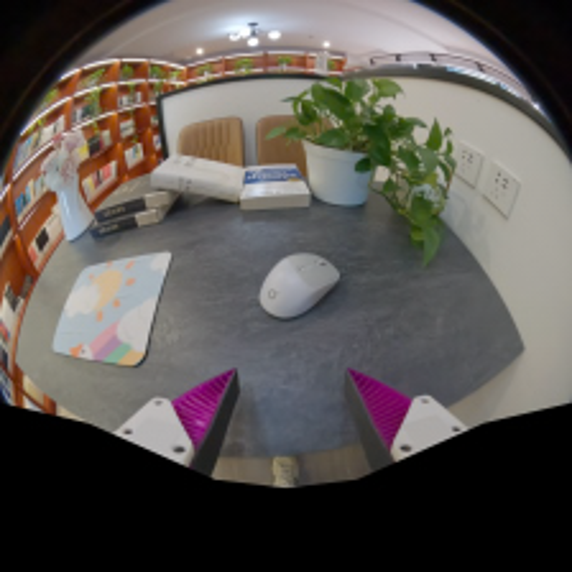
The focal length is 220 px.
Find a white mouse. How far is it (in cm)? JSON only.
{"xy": [297, 282], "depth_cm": 24.9}
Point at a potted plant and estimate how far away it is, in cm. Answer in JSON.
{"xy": [348, 128], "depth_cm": 27.8}
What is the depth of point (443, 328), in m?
0.24
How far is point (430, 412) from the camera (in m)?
0.08
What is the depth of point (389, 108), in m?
0.27
